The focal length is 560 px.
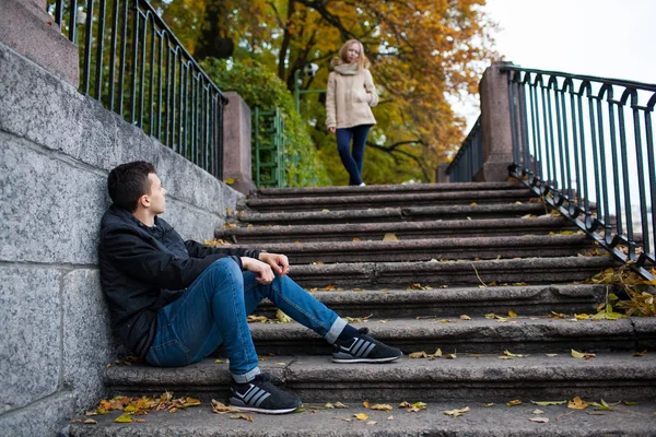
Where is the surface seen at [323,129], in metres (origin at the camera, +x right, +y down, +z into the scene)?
(-0.14, -2.54, 15.95)

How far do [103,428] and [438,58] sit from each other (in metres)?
10.6

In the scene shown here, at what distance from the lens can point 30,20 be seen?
7.32ft

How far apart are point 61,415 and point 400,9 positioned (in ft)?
33.8

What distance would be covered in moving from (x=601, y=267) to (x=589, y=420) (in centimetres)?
169

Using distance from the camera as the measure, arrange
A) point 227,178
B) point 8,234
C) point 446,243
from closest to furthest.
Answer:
1. point 8,234
2. point 446,243
3. point 227,178

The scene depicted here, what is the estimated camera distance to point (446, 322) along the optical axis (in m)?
3.18

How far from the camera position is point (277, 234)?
4.83m

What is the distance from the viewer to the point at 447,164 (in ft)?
44.6

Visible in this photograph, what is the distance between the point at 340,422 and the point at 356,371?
33 centimetres

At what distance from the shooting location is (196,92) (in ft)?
17.9

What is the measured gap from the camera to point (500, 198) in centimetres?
550

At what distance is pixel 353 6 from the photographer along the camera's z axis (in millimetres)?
11484

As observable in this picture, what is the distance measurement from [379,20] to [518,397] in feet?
32.1

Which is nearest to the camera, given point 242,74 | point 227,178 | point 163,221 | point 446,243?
point 163,221

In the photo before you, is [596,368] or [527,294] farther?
[527,294]

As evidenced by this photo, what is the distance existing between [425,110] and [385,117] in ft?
10.2

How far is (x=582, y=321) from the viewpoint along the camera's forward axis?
2982 mm

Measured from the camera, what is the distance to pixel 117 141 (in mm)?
2965

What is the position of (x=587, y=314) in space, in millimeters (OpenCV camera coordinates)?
(1529, 563, 3295)

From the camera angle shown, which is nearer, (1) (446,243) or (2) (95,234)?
(2) (95,234)

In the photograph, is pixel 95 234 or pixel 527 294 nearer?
pixel 95 234

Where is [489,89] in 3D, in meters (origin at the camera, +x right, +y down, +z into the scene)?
(1.84, -1.48, 6.39)
